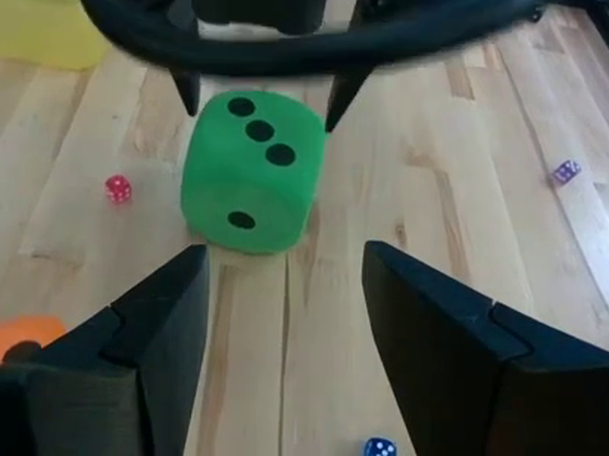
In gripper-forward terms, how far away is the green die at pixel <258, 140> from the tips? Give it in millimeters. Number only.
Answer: 175
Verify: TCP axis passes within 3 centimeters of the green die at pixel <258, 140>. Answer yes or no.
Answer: Yes.
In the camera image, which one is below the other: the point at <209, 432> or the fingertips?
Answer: The point at <209, 432>.
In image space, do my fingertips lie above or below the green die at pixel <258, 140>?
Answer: Below.
